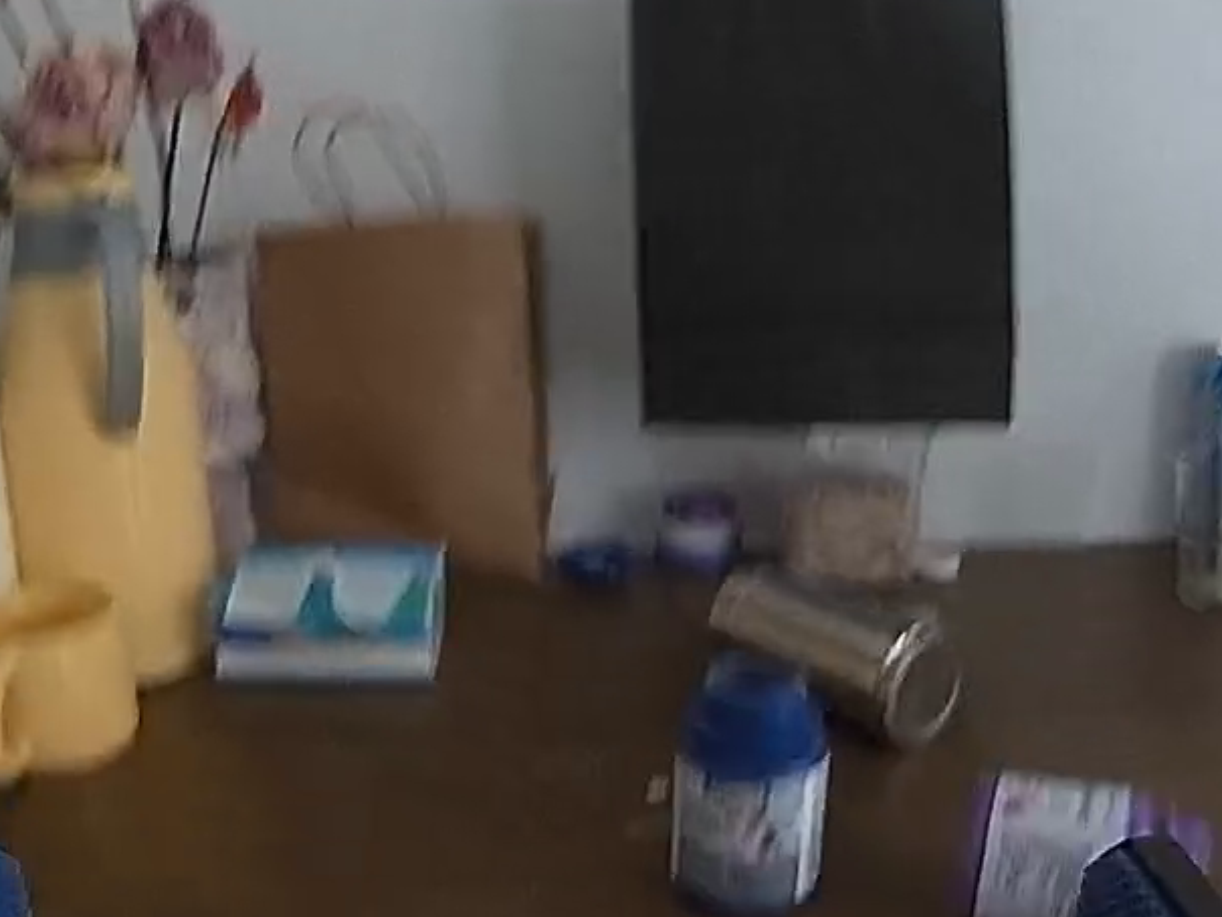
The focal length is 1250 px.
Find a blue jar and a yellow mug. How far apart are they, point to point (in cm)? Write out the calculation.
Blue jar: pixel (750, 792), depth: about 46.8 cm
Yellow mug: pixel (43, 681), depth: about 60.1 cm
Gap in the image plane: about 33.8 cm
Depth gap = 60.1 - 46.8 = 13.3 cm
Distance = sqrt(gap in the image plane^2 + depth gap^2) = sqrt(33.8^2 + 13.3^2) = 36.3 cm
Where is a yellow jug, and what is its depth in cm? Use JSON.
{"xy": [108, 429], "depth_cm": 67.0}
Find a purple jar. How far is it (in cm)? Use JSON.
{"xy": [1053, 857], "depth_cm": 42.7}
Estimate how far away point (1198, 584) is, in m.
0.803
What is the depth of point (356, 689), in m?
0.717
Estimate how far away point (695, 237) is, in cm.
79.2
